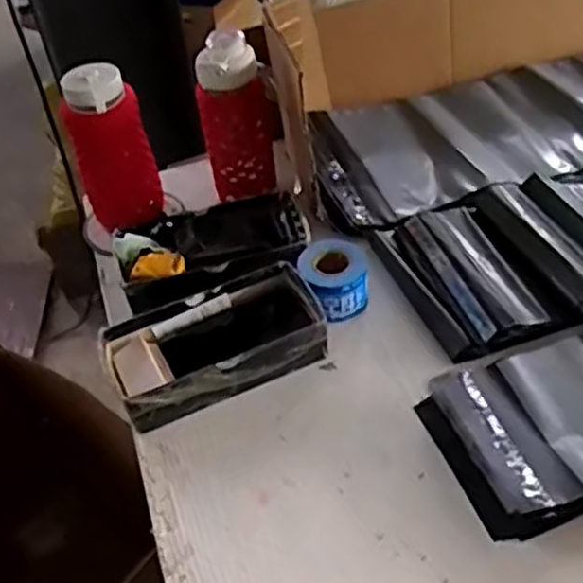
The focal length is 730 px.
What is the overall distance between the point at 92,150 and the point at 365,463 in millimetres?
478

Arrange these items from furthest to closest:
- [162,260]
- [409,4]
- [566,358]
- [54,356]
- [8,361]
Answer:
[54,356], [8,361], [409,4], [162,260], [566,358]

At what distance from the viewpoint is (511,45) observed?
3.663 ft

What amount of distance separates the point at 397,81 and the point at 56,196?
117.8cm

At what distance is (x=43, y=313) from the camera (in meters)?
2.086

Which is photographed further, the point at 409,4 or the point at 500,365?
the point at 409,4

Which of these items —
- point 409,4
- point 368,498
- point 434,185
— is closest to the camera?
point 368,498

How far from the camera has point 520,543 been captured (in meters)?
0.618

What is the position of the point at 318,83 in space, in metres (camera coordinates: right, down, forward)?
(0.039, -0.303, 1.060)

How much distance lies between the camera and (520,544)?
2.024 ft

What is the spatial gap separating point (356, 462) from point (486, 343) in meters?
0.189

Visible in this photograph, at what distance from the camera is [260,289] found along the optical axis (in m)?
0.811

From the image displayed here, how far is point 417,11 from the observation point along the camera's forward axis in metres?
1.053

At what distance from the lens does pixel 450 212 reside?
2.938 feet

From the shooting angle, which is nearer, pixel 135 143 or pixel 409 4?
pixel 135 143

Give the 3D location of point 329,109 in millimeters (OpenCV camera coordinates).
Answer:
(57, -271, 1080)

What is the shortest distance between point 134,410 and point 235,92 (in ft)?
1.325

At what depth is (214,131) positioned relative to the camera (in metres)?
0.893

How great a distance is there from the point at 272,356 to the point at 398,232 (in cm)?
25.0

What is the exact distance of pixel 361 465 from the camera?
2.239ft

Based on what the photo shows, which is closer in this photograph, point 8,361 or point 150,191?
point 150,191

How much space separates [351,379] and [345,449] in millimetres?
84

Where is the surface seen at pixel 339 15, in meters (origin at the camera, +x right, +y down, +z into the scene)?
(0.067, -0.388, 1.021)
